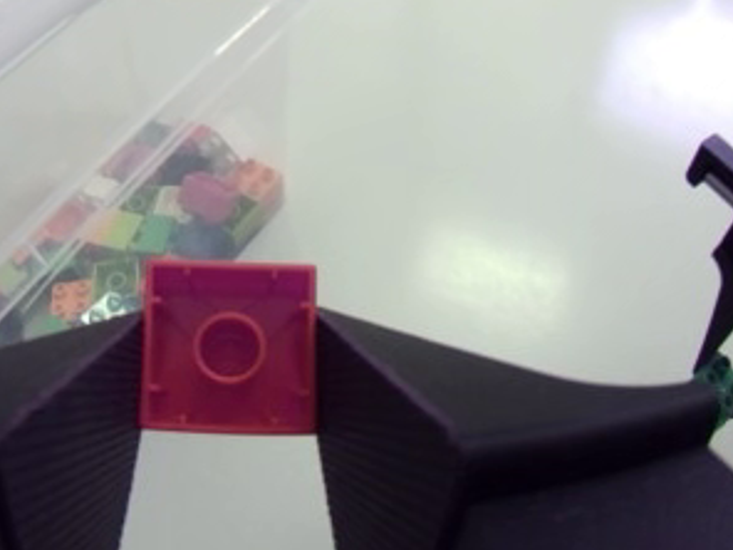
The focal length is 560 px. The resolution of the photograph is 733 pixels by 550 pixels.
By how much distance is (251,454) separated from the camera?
30.8 cm

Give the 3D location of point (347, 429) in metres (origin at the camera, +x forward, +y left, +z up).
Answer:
(0.083, 0.002, -0.023)

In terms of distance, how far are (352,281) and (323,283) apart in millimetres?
20

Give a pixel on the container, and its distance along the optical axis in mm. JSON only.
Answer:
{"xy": [40, 105], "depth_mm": 319}

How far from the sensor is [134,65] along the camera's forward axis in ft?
1.247

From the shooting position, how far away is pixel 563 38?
52.1cm

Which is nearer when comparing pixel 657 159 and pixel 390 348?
pixel 390 348

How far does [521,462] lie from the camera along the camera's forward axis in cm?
4.6

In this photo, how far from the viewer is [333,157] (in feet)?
1.408

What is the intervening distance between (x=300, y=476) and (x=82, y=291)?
159 millimetres

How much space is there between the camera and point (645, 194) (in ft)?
1.349

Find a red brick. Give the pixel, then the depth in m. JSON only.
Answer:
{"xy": [231, 345], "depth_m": 0.100}

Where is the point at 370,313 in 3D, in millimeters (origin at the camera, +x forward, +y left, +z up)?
(358, -3, -24)

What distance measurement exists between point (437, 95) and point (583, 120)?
13.4cm

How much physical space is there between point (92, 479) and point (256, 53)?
0.222 m

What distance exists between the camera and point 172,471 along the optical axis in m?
0.298

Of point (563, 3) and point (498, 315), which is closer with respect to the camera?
point (498, 315)

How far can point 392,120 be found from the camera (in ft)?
1.487

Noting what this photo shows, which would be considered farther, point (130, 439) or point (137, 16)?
point (137, 16)
